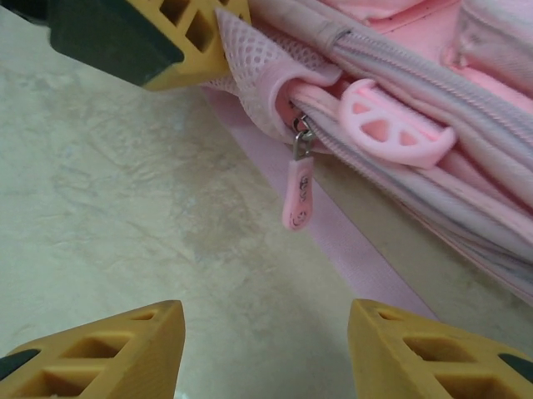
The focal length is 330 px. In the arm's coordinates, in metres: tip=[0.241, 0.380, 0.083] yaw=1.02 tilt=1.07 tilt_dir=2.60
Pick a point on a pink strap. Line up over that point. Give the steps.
Pink strap: pixel (372, 278)
Going straight down, the gripper lands at: (269, 355)
Offset right in the picture ≈ 0.052 m
Offset up in the picture ≈ 0.036 m
Picture right, in the arm's axes = (cos(yaw), sin(yaw)) = (cos(1.02), sin(1.02)) = (0.523, 0.852)
Picture up, in the arm's axes = (-sin(yaw), cos(yaw)) = (-0.852, 0.523)
Move = offset right × picture right + offset up × picture up = 0.052 × (0.523, 0.852) + 0.036 × (-0.852, 0.523) = (-0.003, 0.063) m
New position = tip + move = (0.241, 0.380) + (-0.003, 0.063) = (0.238, 0.443) m
Length of the move = √((-0.003)² + 0.063²) = 0.063 m
Lined up already (within 0.02 m)? 0.063 ≥ 0.02, so no
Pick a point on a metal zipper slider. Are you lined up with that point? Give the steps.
Metal zipper slider: pixel (298, 199)
Going straight down, the gripper lands at: (269, 355)
Offset right in the picture ≈ 0.011 m
Offset up in the picture ≈ 0.043 m
Picture right, in the arm's axes = (cos(yaw), sin(yaw)) = (cos(1.02), sin(1.02)) = (0.523, 0.852)
Picture up, in the arm's axes = (-sin(yaw), cos(yaw)) = (-0.852, 0.523)
Move = offset right × picture right + offset up × picture up = 0.011 × (0.523, 0.852) + 0.043 × (-0.852, 0.523) = (-0.031, 0.032) m
New position = tip + move = (0.241, 0.380) + (-0.031, 0.032) = (0.210, 0.412) m
Length of the move = √((-0.031)² + 0.032²) = 0.045 m
Lined up (within 0.02 m)? 0.045 ≥ 0.02, so no
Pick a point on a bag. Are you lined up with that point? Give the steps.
Bag: pixel (428, 115)
Going straight down, the gripper lands at: (269, 355)
Offset right in the picture ≈ 0.048 m
Offset up in the picture ≈ 0.050 m
Picture right, in the arm's axes = (cos(yaw), sin(yaw)) = (cos(1.02), sin(1.02)) = (0.523, 0.852)
Picture up, in the arm's axes = (-sin(yaw), cos(yaw)) = (-0.852, 0.523)
Move = offset right × picture right + offset up × picture up = 0.048 × (0.523, 0.852) + 0.050 × (-0.852, 0.523) = (-0.017, 0.067) m
New position = tip + move = (0.241, 0.380) + (-0.017, 0.067) = (0.224, 0.447) m
Length of the move = √((-0.017)² + 0.067²) = 0.069 m
Lined up (within 0.02 m)? 0.069 ≥ 0.02, so no
